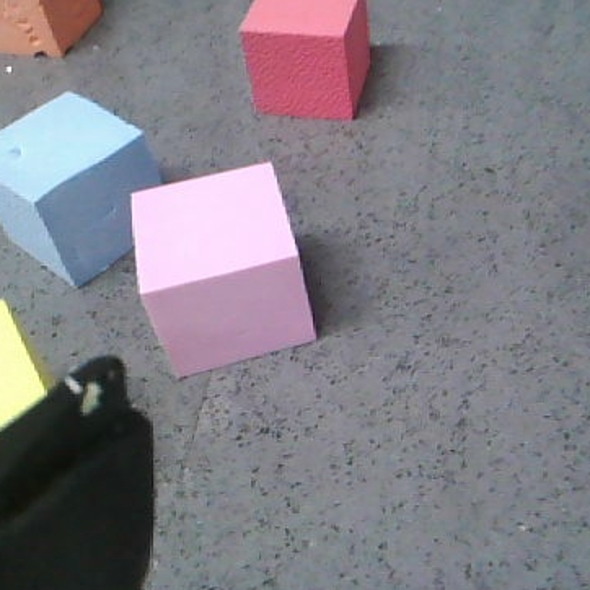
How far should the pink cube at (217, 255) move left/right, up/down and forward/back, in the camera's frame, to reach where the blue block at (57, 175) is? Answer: 8.0 cm to the left, 3.3 cm up, 4.1 cm forward
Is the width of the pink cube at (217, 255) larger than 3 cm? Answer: Yes
